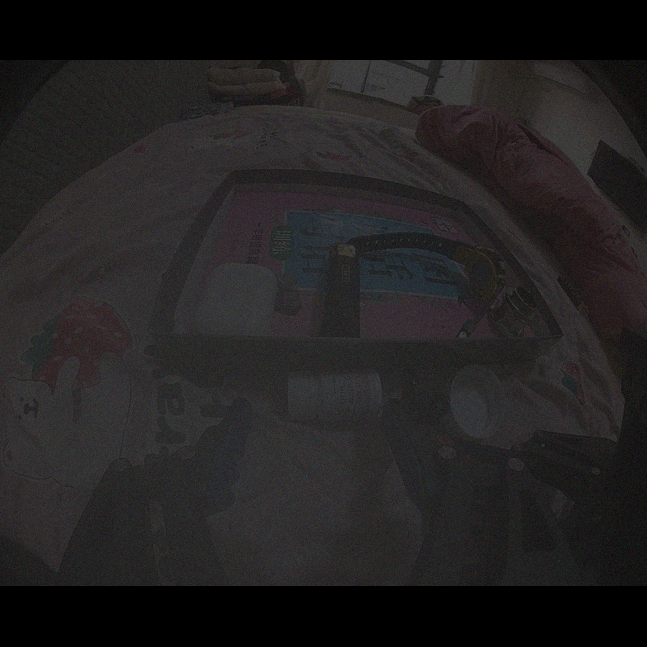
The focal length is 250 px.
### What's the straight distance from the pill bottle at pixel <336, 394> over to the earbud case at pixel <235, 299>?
7.2 centimeters

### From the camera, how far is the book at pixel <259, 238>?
19.3 centimeters

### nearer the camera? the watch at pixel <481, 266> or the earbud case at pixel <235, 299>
the earbud case

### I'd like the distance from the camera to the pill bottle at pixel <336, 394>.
11.5 centimeters

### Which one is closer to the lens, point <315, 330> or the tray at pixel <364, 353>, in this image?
the tray at pixel <364, 353>

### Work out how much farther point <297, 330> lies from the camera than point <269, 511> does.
5.6 centimeters

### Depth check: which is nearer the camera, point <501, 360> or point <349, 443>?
point <349, 443>

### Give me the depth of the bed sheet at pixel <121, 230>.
17.6 centimeters

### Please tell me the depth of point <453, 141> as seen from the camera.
58.6 centimeters

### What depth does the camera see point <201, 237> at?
16.4 centimeters

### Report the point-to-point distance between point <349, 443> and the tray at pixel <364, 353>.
4.6 centimeters

